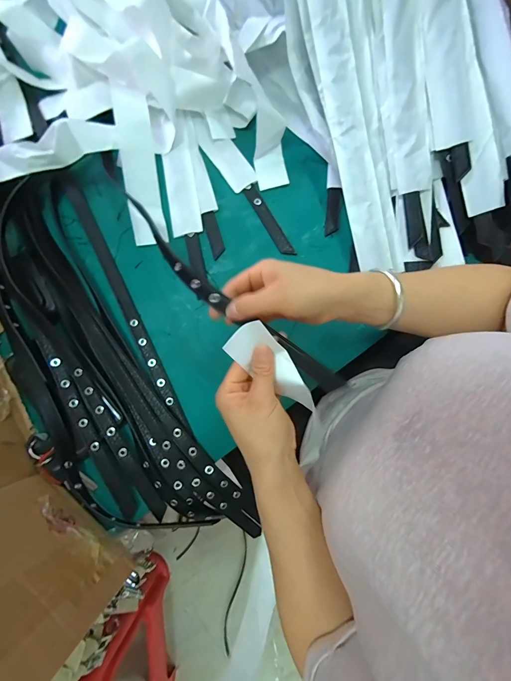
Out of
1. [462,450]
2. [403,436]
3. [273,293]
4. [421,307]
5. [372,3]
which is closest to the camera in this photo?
[462,450]

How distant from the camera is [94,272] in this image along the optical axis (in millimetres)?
440

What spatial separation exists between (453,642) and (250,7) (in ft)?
2.337

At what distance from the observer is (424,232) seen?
414 millimetres

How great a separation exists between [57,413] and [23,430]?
53mm

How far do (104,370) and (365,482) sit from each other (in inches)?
13.22

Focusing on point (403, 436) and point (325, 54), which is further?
point (325, 54)

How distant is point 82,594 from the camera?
0.299m

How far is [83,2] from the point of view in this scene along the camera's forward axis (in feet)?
1.474

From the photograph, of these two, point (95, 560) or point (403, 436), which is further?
point (95, 560)

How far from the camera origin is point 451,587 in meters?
0.166

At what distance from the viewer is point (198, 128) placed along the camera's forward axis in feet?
1.545

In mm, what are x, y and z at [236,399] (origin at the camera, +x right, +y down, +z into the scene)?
(-18, 57, 297)

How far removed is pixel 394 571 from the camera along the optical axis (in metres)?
0.194

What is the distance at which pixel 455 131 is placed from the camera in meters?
0.387

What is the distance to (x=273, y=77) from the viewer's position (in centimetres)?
48.5

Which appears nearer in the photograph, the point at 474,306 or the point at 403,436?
the point at 403,436

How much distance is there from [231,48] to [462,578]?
597mm

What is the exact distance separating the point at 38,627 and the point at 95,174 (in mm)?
527

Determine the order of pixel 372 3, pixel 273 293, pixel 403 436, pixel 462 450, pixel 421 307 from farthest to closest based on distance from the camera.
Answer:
pixel 372 3, pixel 421 307, pixel 273 293, pixel 403 436, pixel 462 450

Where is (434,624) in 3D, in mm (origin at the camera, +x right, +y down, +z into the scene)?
(94, 149, 163)

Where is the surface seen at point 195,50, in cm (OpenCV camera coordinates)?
(-8.2, -39.5, 42.2)

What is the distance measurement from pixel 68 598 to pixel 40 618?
3.0 cm
